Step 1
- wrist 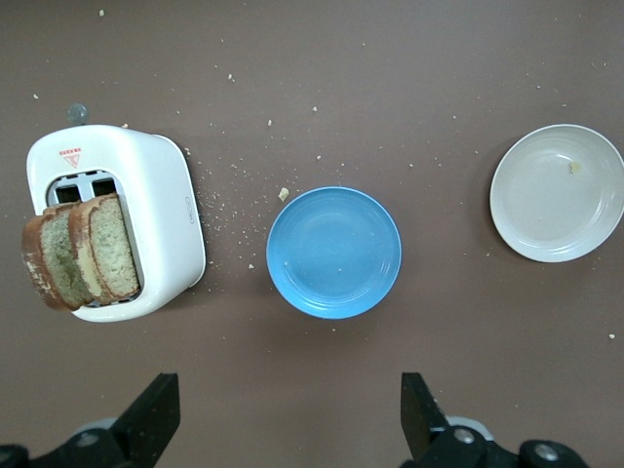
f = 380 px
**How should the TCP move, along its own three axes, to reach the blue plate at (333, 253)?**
Right: 3.8 cm, then up: 0.2 cm, then forward: 41.4 cm.

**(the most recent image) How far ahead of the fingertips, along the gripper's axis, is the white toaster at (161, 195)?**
29.1 cm.

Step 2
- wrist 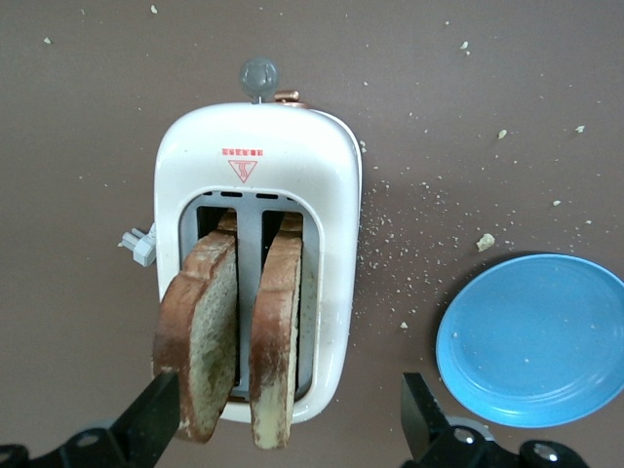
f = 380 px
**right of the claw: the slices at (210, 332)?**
No.

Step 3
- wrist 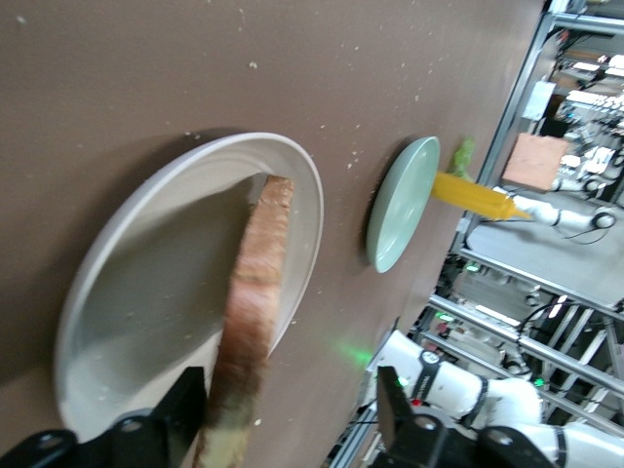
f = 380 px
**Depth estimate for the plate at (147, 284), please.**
19.3 cm.

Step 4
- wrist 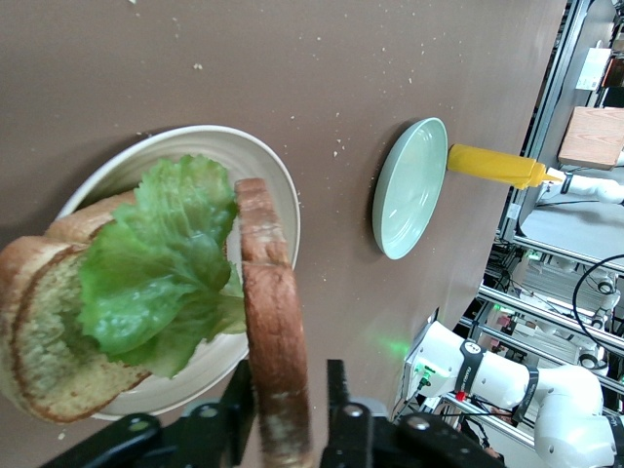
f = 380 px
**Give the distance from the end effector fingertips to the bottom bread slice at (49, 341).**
10.8 cm.

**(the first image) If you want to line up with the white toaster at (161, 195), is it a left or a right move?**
Left.

